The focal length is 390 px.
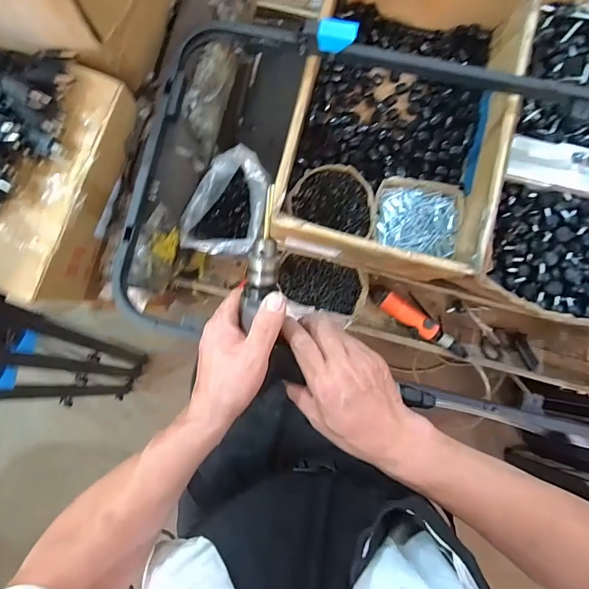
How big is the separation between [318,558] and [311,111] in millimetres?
734

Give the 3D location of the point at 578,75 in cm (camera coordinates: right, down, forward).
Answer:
(55.7, -44.2, 79.1)

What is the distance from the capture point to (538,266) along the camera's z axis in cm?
75.3

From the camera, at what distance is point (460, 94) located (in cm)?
74.7

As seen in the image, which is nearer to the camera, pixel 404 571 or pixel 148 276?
pixel 404 571

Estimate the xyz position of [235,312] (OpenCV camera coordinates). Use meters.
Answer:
(-0.065, 0.016, 0.407)

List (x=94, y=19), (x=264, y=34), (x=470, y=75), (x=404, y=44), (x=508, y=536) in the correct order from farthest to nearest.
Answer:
(x=404, y=44), (x=470, y=75), (x=264, y=34), (x=94, y=19), (x=508, y=536)

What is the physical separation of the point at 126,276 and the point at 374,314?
509mm

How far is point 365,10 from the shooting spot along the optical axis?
0.74m

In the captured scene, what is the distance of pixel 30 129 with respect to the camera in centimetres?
47.8

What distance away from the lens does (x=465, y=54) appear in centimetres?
77.2

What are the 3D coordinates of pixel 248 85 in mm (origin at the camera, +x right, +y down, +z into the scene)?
(-107, -478, 826)

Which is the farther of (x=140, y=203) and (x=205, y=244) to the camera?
(x=205, y=244)

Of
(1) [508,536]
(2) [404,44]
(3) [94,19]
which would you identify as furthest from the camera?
(2) [404,44]

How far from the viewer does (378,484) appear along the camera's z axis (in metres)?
0.42

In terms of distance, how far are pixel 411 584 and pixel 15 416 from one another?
170.6cm

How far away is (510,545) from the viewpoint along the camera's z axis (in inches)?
14.63

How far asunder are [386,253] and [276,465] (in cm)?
34.2

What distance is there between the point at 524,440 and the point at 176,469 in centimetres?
145.3

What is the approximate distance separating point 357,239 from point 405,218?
161mm

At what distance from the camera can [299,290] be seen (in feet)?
2.47

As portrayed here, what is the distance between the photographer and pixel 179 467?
1.233ft

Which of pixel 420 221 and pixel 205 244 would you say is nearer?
pixel 205 244
